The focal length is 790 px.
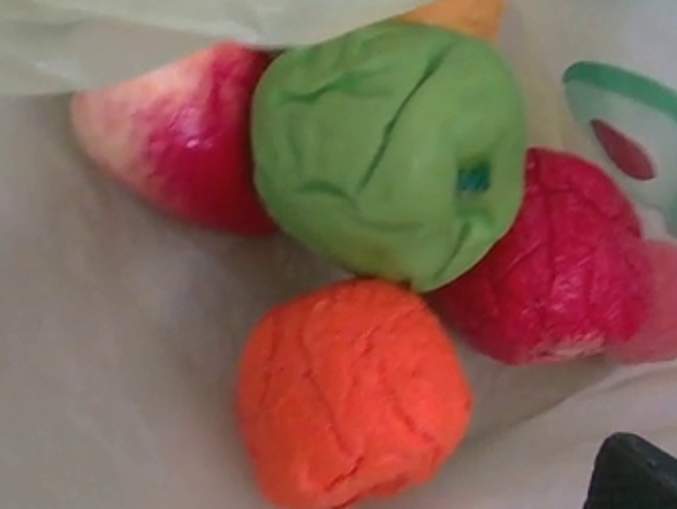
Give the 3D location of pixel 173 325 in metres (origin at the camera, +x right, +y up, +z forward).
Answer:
(-0.048, -0.021, 0.228)

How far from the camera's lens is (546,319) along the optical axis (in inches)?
9.00

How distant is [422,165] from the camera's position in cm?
18.4

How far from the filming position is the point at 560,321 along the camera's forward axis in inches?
9.02

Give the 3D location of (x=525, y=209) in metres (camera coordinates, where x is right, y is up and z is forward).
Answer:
(0.052, 0.013, 0.230)

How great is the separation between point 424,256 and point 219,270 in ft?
0.24

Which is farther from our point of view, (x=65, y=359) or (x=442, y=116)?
(x=65, y=359)

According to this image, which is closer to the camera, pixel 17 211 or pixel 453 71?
pixel 453 71

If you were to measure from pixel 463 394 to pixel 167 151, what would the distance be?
0.10m

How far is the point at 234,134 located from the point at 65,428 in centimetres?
9.0

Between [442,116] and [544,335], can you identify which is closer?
[442,116]

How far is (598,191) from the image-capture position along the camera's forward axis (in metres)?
0.23

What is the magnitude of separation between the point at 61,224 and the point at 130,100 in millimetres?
48

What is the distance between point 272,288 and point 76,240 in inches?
2.43

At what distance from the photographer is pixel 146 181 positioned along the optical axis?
0.695ft

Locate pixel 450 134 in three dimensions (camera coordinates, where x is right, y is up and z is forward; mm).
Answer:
(26, 28, 186)

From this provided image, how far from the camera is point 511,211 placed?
0.678ft

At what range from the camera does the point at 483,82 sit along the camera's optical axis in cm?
19.2

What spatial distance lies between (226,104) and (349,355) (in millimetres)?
73

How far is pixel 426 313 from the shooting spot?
0.676 feet

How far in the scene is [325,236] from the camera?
19.6 cm
